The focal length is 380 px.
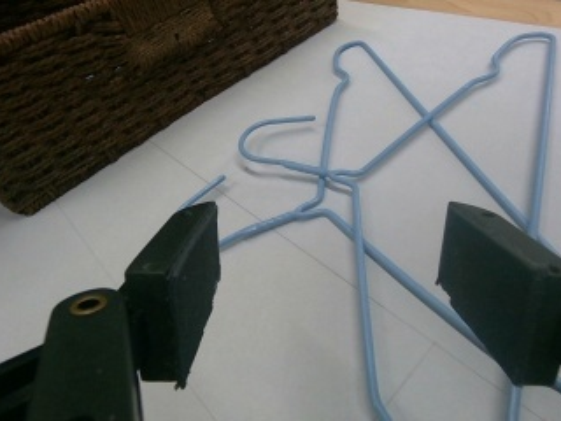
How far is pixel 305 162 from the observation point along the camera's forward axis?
27.8 centimetres

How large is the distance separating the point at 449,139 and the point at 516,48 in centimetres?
13.3

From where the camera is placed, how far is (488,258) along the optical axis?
3.10 inches

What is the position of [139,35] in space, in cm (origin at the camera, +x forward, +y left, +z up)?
(29.9, 11.0, 13.6)

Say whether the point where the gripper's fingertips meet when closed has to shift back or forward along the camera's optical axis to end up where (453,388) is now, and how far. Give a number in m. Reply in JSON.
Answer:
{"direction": "forward", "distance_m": 0.046}

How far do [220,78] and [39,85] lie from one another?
0.15m

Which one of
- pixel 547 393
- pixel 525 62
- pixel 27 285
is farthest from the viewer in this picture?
pixel 525 62

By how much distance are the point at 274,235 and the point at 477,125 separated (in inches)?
6.38

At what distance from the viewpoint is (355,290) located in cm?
20.0

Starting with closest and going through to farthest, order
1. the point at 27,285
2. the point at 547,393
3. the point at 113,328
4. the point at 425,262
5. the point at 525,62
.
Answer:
1. the point at 113,328
2. the point at 547,393
3. the point at 425,262
4. the point at 27,285
5. the point at 525,62

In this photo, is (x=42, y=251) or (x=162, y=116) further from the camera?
(x=162, y=116)

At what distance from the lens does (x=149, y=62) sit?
0.32 metres

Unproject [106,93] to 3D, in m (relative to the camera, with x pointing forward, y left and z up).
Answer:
(0.308, 0.139, 0.093)

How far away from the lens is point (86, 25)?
27.3cm

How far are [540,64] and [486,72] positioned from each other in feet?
0.13

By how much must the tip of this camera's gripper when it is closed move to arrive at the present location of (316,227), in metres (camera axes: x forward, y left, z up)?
(0.123, -0.009, -0.004)

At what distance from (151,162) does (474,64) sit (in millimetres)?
282

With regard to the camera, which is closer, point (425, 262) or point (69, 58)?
point (425, 262)

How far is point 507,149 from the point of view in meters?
0.24

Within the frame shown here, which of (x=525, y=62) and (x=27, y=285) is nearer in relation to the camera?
(x=27, y=285)

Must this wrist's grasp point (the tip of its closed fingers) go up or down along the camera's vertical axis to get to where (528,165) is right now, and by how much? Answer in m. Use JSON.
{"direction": "up", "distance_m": 0.034}

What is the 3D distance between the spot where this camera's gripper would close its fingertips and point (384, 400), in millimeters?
96

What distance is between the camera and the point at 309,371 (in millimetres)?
178

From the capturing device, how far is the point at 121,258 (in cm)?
25.7

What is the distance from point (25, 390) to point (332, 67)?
13.79 inches

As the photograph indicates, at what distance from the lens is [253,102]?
35.0 cm

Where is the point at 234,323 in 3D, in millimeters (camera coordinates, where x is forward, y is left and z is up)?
(204, 25, -60)
